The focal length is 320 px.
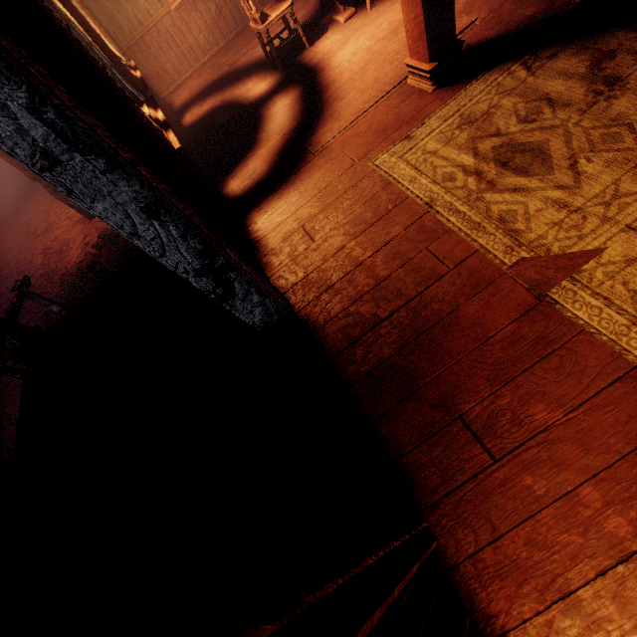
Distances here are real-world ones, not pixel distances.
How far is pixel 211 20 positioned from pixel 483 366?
730 centimetres

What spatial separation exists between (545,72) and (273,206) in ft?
7.93

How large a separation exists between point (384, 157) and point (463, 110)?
0.70 meters

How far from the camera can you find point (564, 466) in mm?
1433

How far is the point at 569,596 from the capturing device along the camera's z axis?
1.26m

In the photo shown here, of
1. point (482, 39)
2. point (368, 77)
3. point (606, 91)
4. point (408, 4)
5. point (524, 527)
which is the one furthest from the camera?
point (368, 77)

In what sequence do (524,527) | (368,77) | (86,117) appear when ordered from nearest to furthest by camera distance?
(86,117) → (524,527) → (368,77)

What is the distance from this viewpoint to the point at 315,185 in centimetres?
303

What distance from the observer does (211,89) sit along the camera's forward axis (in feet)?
17.1

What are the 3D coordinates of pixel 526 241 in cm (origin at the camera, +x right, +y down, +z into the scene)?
(125, -47, 192)

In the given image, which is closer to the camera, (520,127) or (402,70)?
(520,127)

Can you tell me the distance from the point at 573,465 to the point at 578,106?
231cm

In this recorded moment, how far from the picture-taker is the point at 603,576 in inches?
49.1

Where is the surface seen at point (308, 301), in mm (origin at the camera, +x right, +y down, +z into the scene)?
(-81, -134, 2459)

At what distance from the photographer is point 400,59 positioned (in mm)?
3346

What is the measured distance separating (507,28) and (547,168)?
6.00 feet

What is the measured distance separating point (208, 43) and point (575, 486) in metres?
7.90

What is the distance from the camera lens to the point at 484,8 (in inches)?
123

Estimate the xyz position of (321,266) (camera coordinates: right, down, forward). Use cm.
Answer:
(3, -42, 255)

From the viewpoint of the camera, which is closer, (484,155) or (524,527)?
(524,527)

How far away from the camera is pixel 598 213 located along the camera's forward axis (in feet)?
5.96

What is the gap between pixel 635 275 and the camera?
5.30ft

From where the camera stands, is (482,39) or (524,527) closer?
(524,527)
